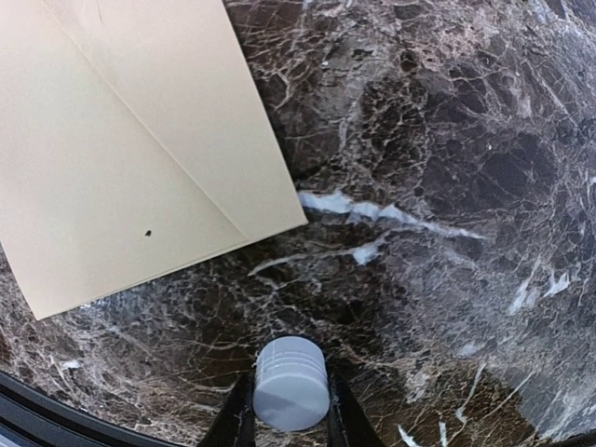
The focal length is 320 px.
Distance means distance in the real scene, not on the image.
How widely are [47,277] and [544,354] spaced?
0.731 feet

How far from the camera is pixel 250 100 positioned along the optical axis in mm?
87

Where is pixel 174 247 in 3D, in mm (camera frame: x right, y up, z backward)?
(-34, -7, -90)

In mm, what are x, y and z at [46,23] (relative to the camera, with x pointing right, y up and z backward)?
(-87, 72, -75)

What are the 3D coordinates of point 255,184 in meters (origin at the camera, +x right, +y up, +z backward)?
(-0.010, 0.011, -0.090)

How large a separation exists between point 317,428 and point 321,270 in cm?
6.9

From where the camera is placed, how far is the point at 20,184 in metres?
0.084

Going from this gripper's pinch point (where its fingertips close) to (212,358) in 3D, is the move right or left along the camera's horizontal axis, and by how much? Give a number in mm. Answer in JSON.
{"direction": "left", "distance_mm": 27}

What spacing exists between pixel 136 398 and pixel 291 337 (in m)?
0.069

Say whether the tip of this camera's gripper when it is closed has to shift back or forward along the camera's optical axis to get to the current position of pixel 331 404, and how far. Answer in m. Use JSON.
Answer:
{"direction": "back", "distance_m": 0.018}

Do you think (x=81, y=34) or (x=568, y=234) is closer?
(x=81, y=34)

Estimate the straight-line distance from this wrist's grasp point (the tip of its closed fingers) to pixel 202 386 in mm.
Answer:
35

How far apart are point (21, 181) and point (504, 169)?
175 mm

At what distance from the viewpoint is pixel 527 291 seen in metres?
0.109

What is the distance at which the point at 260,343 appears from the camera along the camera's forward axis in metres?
0.103

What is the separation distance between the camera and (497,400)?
0.119m

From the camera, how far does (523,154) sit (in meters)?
0.099

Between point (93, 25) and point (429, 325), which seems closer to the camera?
point (93, 25)

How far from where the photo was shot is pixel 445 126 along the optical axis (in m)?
0.095

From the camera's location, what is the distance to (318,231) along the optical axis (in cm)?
9.8

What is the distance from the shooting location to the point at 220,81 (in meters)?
0.085

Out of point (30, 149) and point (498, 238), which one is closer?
point (30, 149)

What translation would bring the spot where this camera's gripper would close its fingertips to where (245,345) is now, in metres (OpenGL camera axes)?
(-0.015, 0.011, -0.009)

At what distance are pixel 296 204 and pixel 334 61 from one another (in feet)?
0.151

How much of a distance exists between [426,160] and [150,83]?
90 millimetres
